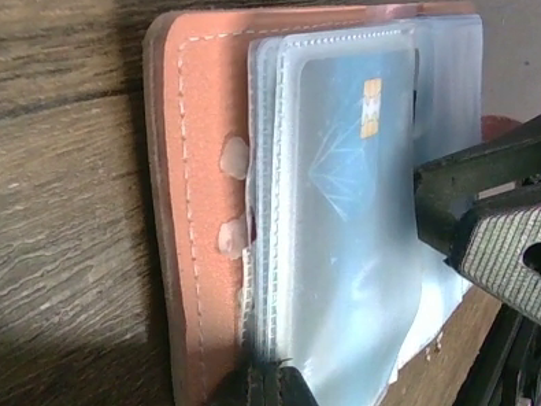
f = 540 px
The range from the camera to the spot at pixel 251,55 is 0.08 meters.
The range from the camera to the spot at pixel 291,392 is 0.08 meters.
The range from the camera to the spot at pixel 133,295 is 0.08 meters.
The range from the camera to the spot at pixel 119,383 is 0.08 meters.
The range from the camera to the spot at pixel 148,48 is 0.07 meters.
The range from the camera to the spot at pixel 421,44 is 0.12 meters.
